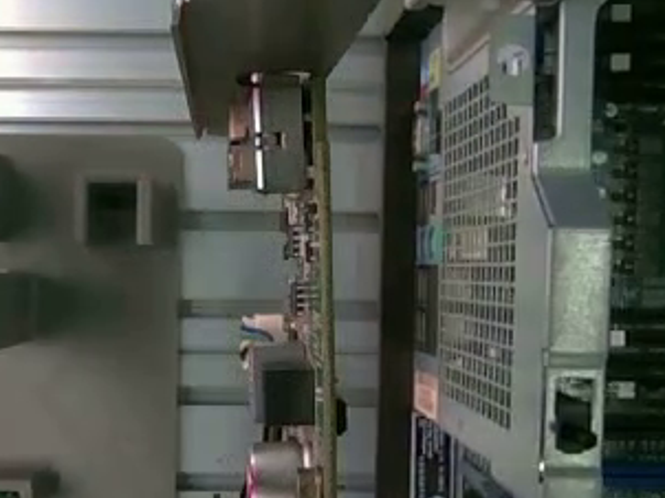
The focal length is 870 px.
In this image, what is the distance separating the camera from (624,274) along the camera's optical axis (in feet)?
1.288

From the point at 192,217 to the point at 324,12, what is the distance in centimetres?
28.9

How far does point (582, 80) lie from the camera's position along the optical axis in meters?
0.252

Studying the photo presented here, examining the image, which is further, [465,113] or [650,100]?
[650,100]

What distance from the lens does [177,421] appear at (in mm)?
383

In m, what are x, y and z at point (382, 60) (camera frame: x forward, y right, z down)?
(0.401, 0.021, -0.083)

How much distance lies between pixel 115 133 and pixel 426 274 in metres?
0.151

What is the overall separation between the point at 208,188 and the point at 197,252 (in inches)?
1.14

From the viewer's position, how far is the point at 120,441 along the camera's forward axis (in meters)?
0.377

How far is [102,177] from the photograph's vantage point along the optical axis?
34.4 centimetres

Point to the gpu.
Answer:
(309,291)

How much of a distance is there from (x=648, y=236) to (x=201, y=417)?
0.692ft

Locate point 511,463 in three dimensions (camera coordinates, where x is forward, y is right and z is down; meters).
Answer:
(0.255, 0.052, 0.063)

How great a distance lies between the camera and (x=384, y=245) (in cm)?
38.2

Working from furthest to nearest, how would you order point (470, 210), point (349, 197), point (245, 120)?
point (349, 197), point (470, 210), point (245, 120)

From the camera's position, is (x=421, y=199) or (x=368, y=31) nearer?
(x=421, y=199)

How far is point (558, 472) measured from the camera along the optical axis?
233 millimetres

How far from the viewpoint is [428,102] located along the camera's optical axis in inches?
14.64
